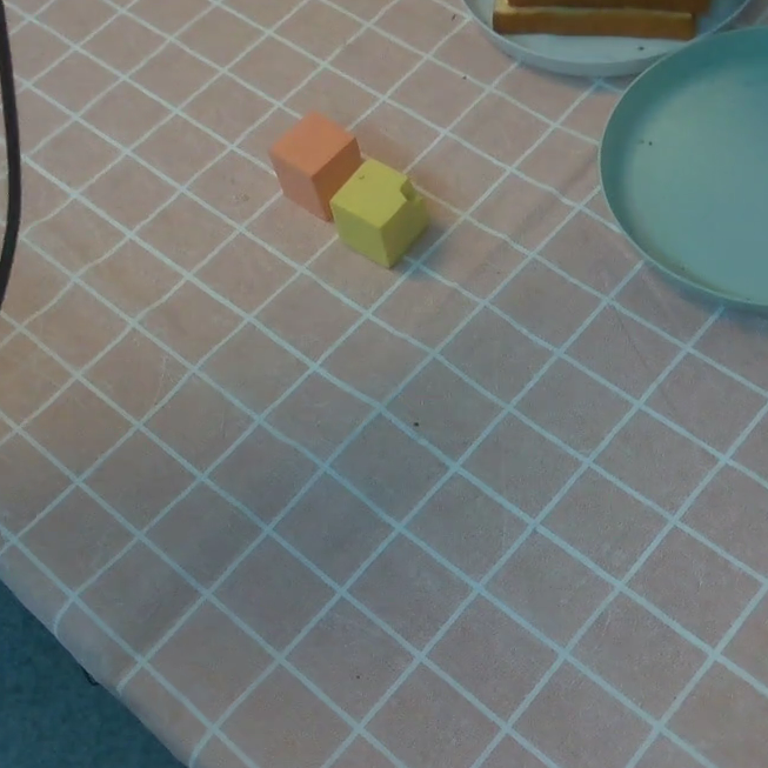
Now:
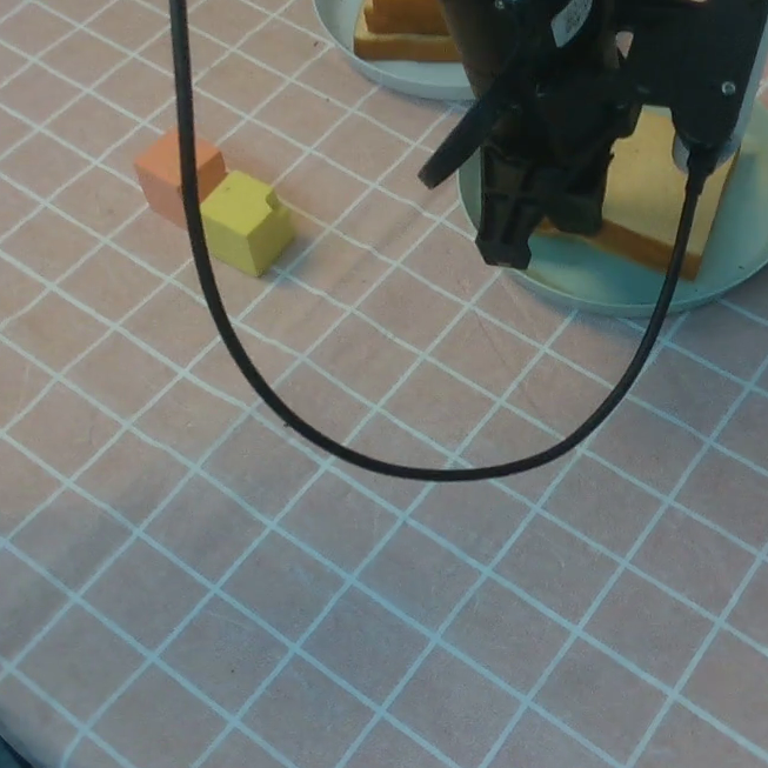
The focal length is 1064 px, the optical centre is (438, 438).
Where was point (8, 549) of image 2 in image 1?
[144, 543]
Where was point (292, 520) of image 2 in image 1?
[419, 523]
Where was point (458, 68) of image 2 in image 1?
[602, 42]
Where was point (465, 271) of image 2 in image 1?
[604, 262]
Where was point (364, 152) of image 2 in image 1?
[501, 134]
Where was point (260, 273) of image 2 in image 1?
[392, 263]
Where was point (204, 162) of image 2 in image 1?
[339, 149]
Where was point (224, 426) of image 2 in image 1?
[353, 423]
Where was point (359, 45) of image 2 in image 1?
[497, 18]
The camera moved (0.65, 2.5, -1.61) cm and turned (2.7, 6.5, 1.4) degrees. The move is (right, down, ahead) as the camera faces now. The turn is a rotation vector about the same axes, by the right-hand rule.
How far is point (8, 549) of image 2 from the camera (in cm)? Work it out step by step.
Match in image 1: (144, 543)
Lens distortion: small
Without the rotation = (144, 543) rotated by (-2.7, -6.5, -1.4) degrees = (10, 608)
Disparity in y = 608 - 549 = 59 px
Pixels from centre = 608 - 438 = 170 px
Depth = (focal length × move down - pixels from centre × move ahead) / disparity = (1064 × 2.5 - 170 × (-1.61)) / 59 = (2660 - (-273.7)) / 59 = 2933.7 / 59 = 49.7 cm
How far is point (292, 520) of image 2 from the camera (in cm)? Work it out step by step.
Match in image 1: (419, 523)
Lens distortion: small
Without the rotation = (419, 523) rotated by (-2.7, -6.5, -1.4) degrees = (300, 577)
Disparity in y = 577 - 520 = 57 px
Pixels from centre = 577 - 438 = 139 px
Depth = (focal length × move down - pixels from centre × move ahead) / disparity = (1064 × 2.5 - 139 × (-1.61)) / 57 = (2660 - (-223.79)) / 57 = 2883.79 / 57 = 50.6 cm
